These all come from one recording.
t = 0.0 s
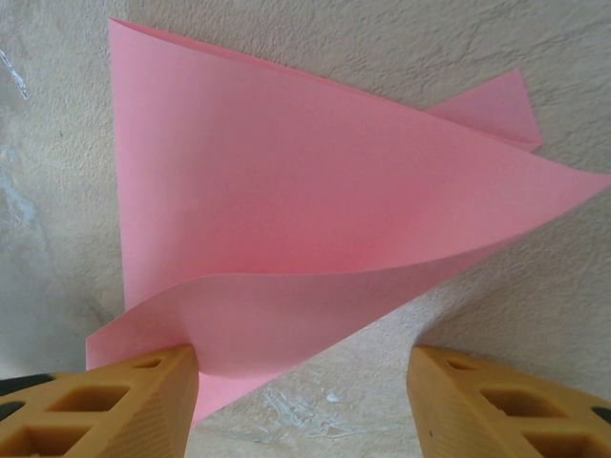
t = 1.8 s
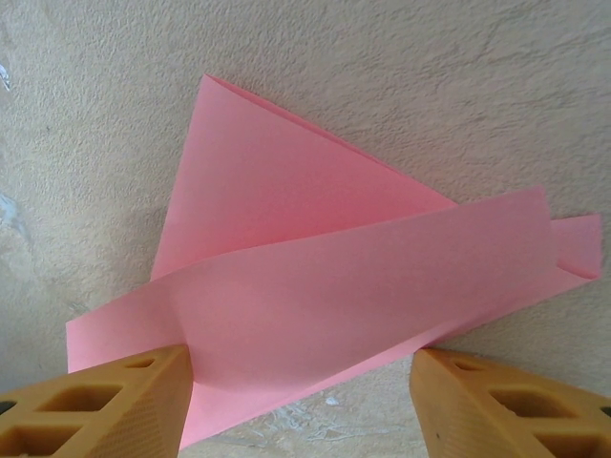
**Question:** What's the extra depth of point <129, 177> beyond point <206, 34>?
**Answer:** Approximately 0.021 m.

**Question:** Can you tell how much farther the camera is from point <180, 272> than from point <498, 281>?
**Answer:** Approximately 0.023 m.

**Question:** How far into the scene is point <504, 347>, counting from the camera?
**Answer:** Approximately 0.081 m.

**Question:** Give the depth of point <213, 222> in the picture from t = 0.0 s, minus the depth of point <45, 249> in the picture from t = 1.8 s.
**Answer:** -0.027 m.

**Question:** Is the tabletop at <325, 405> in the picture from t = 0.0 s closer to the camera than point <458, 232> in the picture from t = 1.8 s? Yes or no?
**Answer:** No.

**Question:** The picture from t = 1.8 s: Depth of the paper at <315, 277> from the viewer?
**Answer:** Approximately 0.081 m.

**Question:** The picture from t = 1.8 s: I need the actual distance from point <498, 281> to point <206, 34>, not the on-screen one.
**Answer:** Approximately 0.072 m.

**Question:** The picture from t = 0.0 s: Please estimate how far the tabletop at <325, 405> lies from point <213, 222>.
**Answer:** Approximately 0.064 m.

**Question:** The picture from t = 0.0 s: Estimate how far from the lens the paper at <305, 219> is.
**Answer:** Approximately 0.079 m.

